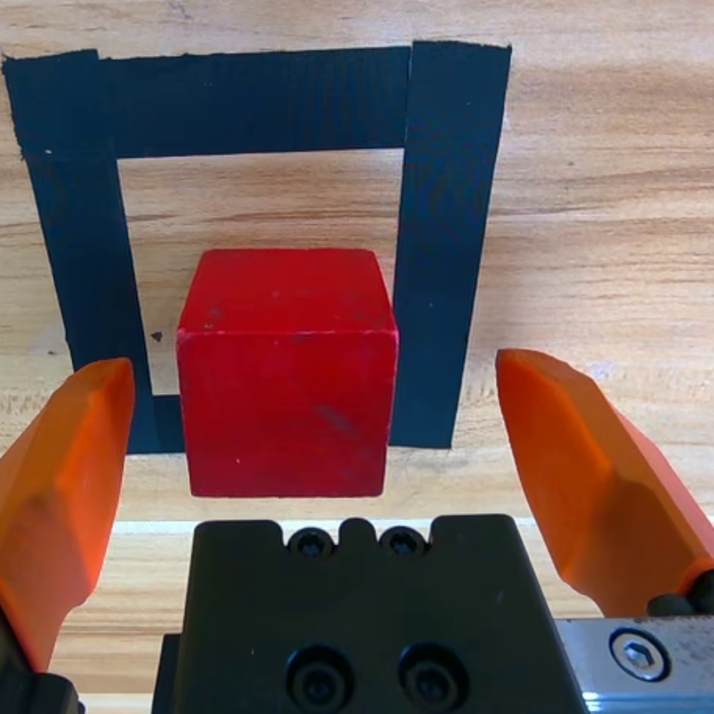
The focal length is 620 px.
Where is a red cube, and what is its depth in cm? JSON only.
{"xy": [287, 373], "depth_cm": 10.8}
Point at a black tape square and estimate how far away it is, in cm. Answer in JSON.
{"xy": [249, 102], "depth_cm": 12.7}
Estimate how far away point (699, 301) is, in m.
0.15
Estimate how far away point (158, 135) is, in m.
0.13
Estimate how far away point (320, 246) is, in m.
0.14
